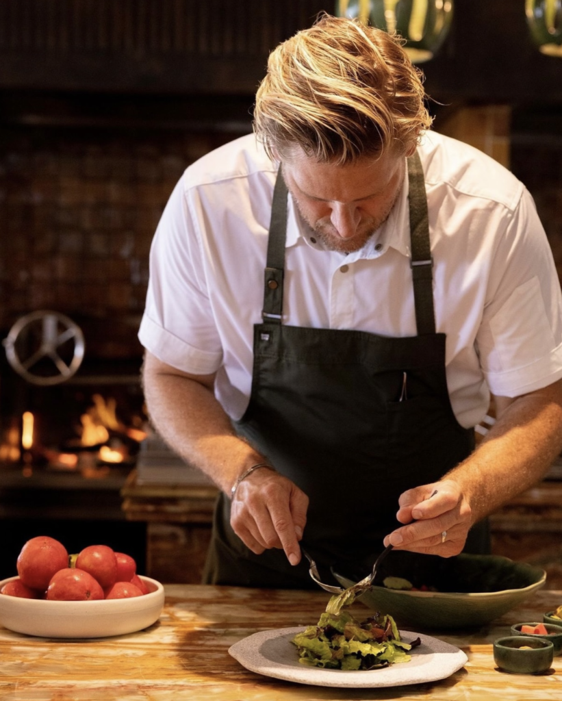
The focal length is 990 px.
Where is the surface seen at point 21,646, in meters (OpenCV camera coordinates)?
(-0.40, 0.46, 1.54)

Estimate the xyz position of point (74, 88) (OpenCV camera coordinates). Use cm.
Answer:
(-74, -94, 358)

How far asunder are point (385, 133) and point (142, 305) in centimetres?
309

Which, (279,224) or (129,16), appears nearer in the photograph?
(279,224)

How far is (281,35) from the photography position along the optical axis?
3609 mm

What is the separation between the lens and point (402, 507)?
59.7 inches

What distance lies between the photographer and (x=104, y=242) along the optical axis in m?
4.49

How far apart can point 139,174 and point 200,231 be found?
2.69 metres

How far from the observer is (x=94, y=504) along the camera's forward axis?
3930 millimetres

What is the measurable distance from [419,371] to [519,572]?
405mm

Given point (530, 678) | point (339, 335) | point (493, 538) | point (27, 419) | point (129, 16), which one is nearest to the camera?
point (530, 678)

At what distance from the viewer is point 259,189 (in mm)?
1913

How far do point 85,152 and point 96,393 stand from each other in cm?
108

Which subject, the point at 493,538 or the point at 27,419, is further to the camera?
the point at 27,419

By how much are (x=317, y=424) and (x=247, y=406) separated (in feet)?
0.51

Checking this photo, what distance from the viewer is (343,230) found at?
5.35 ft

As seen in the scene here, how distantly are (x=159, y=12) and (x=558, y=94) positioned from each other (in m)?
1.49

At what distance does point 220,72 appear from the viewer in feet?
11.8

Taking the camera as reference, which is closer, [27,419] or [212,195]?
[212,195]

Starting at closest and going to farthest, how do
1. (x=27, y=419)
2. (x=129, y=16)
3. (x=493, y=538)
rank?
1. (x=493, y=538)
2. (x=129, y=16)
3. (x=27, y=419)

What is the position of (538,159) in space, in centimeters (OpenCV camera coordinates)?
(119, -88, 459)

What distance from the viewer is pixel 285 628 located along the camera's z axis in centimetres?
161

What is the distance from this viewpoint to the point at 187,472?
308 centimetres
